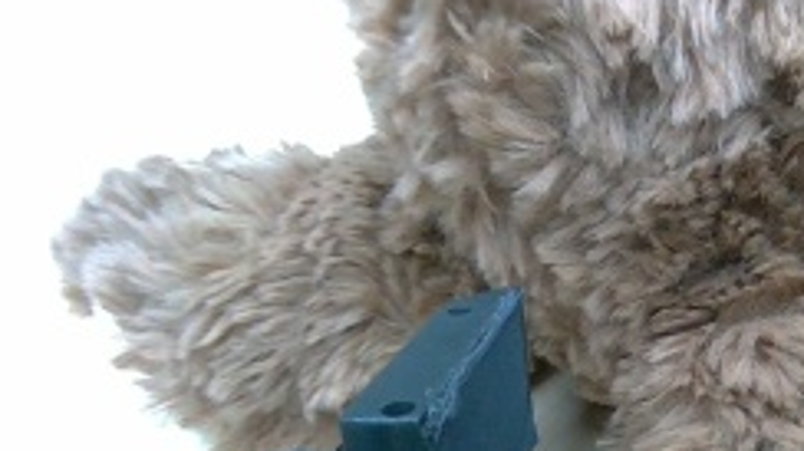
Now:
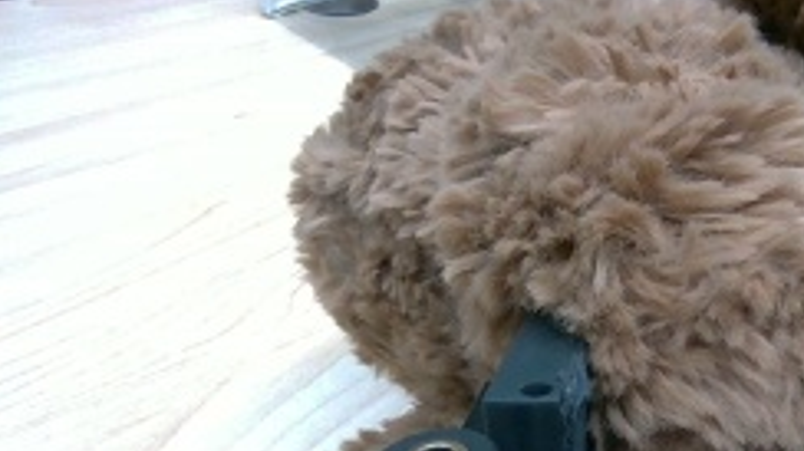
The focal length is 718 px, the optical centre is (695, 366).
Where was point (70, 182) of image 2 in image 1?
[74, 62]
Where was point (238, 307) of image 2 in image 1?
hidden
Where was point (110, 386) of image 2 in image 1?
hidden
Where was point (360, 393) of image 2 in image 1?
hidden
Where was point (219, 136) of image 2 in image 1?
[238, 4]
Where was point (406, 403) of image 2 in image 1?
hidden
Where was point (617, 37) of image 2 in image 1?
out of view
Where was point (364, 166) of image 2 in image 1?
out of view
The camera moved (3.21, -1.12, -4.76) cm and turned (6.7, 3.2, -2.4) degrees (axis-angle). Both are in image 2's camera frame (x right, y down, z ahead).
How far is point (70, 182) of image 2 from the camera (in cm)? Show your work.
Match in image 1: (74, 62)
Lens distortion: small
Corrected for the turn = (74, 62) rotated by (-6.7, -3.2, 2.4) degrees = (42, 118)
Shift in y = 118 - 182 = -64 px
Pixels from centre = 118 - 366 = -248 px
Depth = (focal length * move down - pixels from centre * move ahead) / shift = (718 * (-1.12) - (-248) * (-4.76)) / (-64) = (-804.16 - 1180.48) / (-64) = -1984.64 / (-64) = 31.0 cm
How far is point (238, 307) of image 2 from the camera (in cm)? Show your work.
Match in image 1: hidden, so can't triangulate
Depth ≈ 27.0 cm
